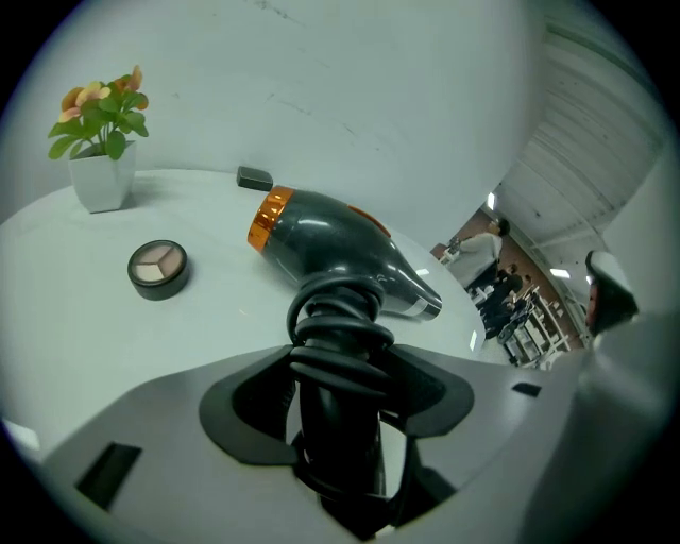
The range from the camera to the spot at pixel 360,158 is 371 mm.
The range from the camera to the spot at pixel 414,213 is 705 mm.
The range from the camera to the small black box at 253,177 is 244 mm.
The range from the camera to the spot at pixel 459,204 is 898 mm.
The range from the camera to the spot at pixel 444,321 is 271 mm.
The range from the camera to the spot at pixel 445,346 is 217 mm.
